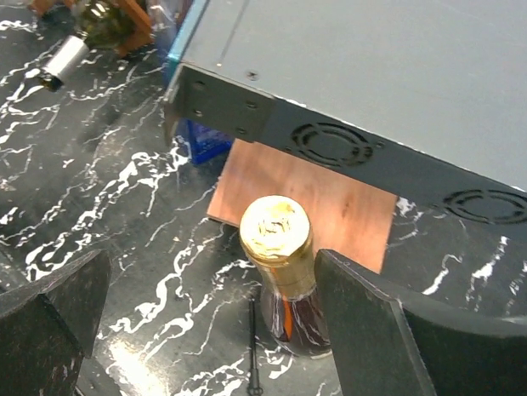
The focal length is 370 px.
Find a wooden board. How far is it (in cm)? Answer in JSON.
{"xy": [348, 206], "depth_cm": 46.6}
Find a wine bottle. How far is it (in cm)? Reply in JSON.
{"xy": [104, 25], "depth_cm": 45.2}
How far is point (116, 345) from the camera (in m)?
0.43
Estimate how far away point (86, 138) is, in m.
0.51
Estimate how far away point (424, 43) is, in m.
0.17
